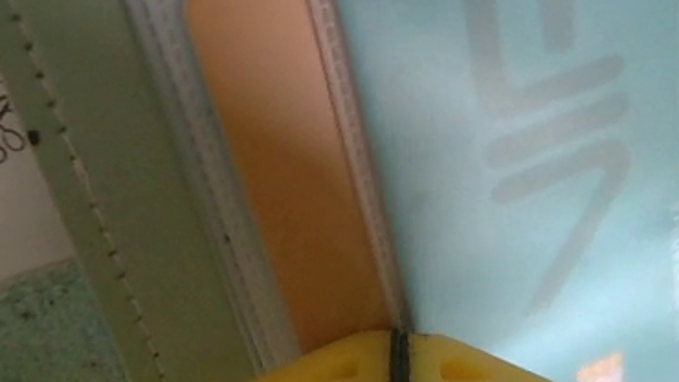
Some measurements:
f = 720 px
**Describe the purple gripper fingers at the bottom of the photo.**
The fingers are yellow, not purple.

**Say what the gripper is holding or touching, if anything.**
Nothing is clearly held, though the fingertips are close to the pale strip between the orange and light blue panels and may be touching it.

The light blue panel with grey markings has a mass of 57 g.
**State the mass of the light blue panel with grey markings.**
The light blue panel has a mass of 57 g.

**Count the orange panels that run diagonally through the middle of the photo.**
One

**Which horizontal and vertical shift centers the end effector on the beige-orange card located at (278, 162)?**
left 1.3 cm, up 3.3 cm

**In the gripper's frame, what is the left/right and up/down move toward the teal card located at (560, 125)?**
right 2.0 cm, up 3.2 cm

